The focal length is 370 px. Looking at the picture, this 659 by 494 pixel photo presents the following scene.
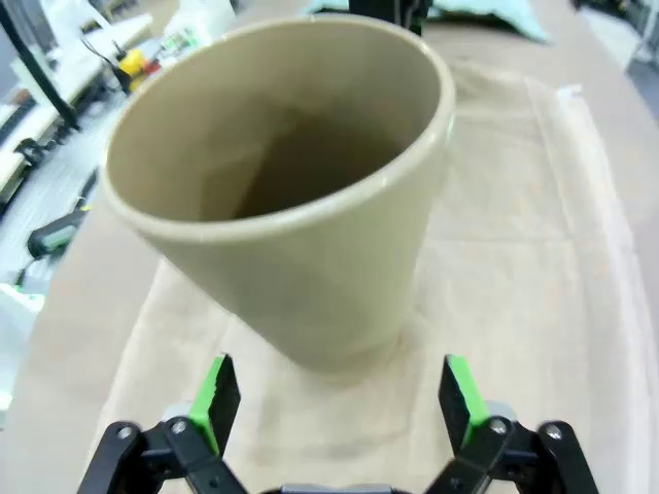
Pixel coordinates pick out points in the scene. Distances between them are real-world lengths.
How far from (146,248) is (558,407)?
12.23 inches

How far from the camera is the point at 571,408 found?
16.8 cm

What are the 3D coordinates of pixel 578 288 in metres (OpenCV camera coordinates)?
(0.157, 0.021, 0.204)

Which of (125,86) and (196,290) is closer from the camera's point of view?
(196,290)

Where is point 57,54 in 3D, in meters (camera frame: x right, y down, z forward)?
(-1.038, -0.756, 0.968)

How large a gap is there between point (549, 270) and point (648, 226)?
117 millimetres

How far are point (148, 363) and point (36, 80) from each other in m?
0.581

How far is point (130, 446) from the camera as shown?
7.9 cm

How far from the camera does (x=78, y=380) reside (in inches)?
8.76

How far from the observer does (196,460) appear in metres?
0.078

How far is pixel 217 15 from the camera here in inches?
27.64

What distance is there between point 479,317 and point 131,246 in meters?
0.269

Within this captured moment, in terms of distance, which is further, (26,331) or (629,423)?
(26,331)

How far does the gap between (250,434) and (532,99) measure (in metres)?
0.371

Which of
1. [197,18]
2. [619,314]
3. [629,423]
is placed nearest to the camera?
[629,423]

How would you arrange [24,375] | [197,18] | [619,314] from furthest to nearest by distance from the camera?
[197,18] → [24,375] → [619,314]

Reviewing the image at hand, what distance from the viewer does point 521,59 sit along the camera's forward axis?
1.186ft

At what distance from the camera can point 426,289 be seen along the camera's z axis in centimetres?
21.9

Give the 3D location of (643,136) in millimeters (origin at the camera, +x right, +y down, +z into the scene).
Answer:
(320, -124, 276)

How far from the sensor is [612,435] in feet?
0.502

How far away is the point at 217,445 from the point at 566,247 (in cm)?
23.6

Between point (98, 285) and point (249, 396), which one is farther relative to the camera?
point (98, 285)

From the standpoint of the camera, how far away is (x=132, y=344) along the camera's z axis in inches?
9.12
